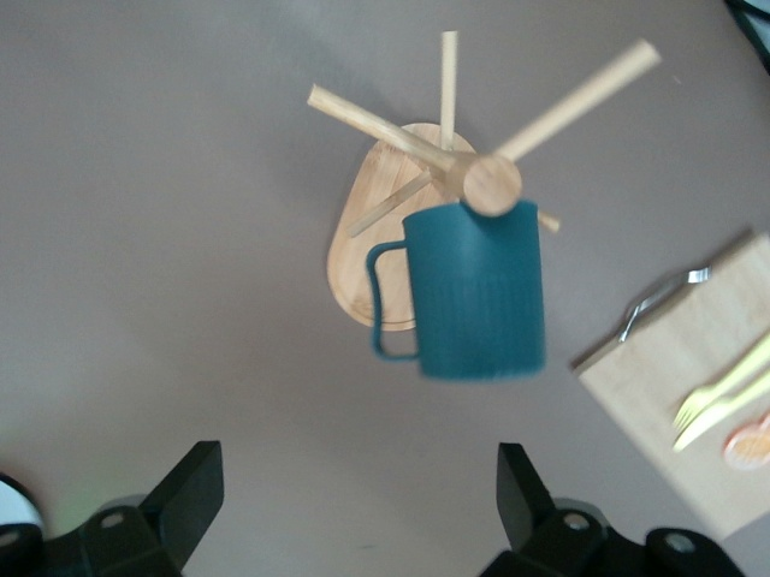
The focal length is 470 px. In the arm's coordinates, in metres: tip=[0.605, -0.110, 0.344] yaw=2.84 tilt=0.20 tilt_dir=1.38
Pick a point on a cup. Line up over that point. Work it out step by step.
Cup: at (474, 263)
Spot straight below the gripper: (371, 260)
Error right in the picture ≈ 0.058 m
Error up in the picture ≈ 0.052 m
Picture right, in the arm's axes = (cos(yaw), sin(yaw)) = (cos(2.84), sin(2.84)) = (-0.955, 0.297)
Picture up, in the arm's axes = (-sin(yaw), cos(yaw)) = (-0.297, -0.955)
Move = error right × picture right + error up × picture up = 0.058 × (-0.955, 0.297) + 0.052 × (-0.297, -0.955) = (-0.071, -0.032) m
Goal = tip + move = (0.605, -0.110) + (-0.071, -0.032) = (0.534, -0.142) m
Distance to move = √((-0.071)² + (-0.032)²) = 0.078 m
Lined up to begin with (within 0.02 m)? 0.078 ≥ 0.02, so no
